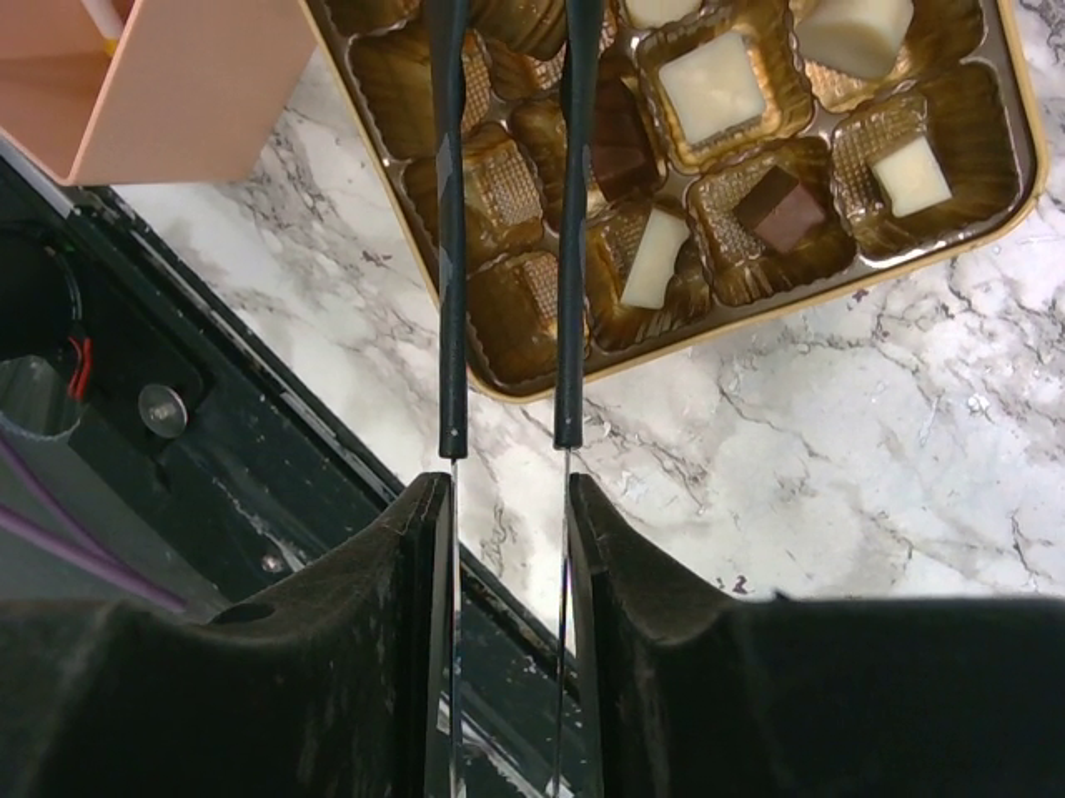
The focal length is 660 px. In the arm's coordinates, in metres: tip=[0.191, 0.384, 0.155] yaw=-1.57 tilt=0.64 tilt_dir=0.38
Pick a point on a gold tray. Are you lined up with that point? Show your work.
Gold tray: at (956, 87)
Going straight down, the gripper lands at: (611, 360)
Offset right in the image ≈ 0.103 m
Offset up in the image ≈ 0.093 m
Image right, in the arm's axes = (cos(yaw), sin(yaw)) = (cos(-1.57), sin(-1.57)) = (0.001, -1.000)
Image up, in the arm's axes = (-sin(yaw), cos(yaw)) = (1.000, 0.001)
Move = offset right × image right + offset up × image up = 0.103 × (0.001, -1.000) + 0.093 × (1.000, 0.001) = (0.093, -0.103) m
Target = tip + move = (0.191, 0.384) + (0.093, -0.103) = (0.284, 0.281) m
Length of the move = √(0.093² + (-0.103)²) = 0.139 m
Lined up (within 0.02 m)? 0.139 ≥ 0.02, so no
